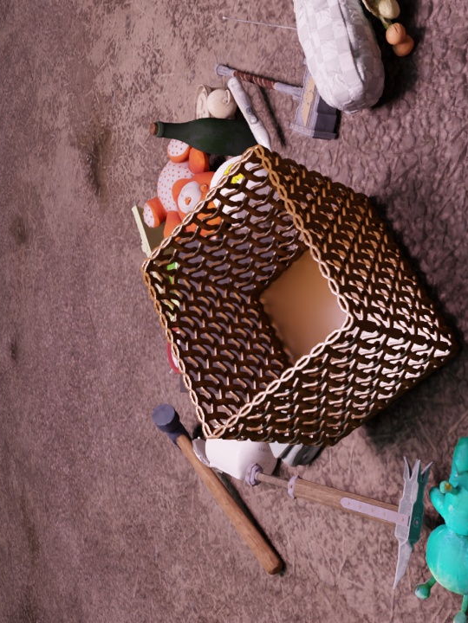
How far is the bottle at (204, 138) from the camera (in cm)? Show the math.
Edges: (152, 134), (254, 137)
True span across the view ~ 15.1 cm
Apparent span = sqrt((254 - 152)**2 + (137 - 134)**2) = 102 px
Focal length ~ 800 px
Distance = focal length * true span / apparent span = 800 * 15.1 / 102 = 118.4 cm
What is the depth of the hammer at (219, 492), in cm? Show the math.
Edges: (157, 406), (280, 572)
True span across the view ~ 33.0 cm
Apparent span = sqrt((280 - 157)**2 + (572 - 406)**2) = 207 px
Distance = focal length * true span / apparent span = 800 * 33.0 / 207 = 127.5 cm
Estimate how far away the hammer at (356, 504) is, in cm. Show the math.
Edges: (248, 468), (402, 578)
True span across the view ~ 24.1 cm
Apparent span = sqrt((402 - 248)**2 + (578 - 468)**2) = 189 px
Distance = focal length * true span / apparent span = 800 * 24.1 / 189 = 102.0 cm
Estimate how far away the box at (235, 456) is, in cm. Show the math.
Edges: (196, 455), (277, 461)
True span across the view ~ 12.4 cm
Apparent span = sqrt((277 - 196)**2 + (461 - 455)**2) = 81 px
Distance = focal length * true span / apparent span = 800 * 12.4 / 81 = 122.5 cm
